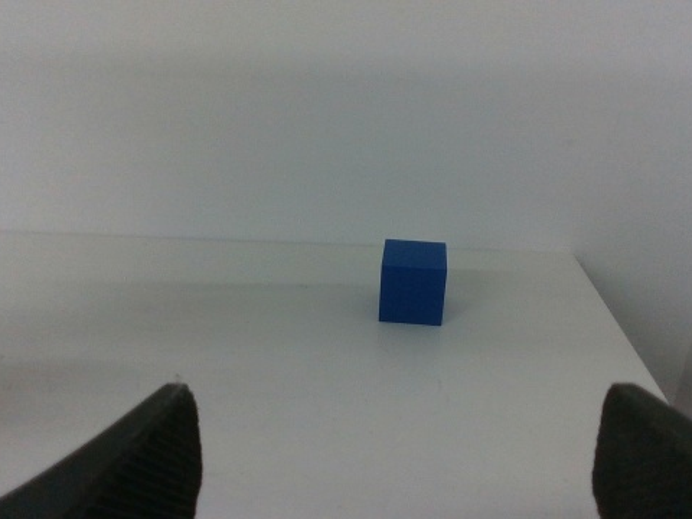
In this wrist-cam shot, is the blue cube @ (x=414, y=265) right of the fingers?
Yes
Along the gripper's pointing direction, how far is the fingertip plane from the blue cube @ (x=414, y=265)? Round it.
36 cm
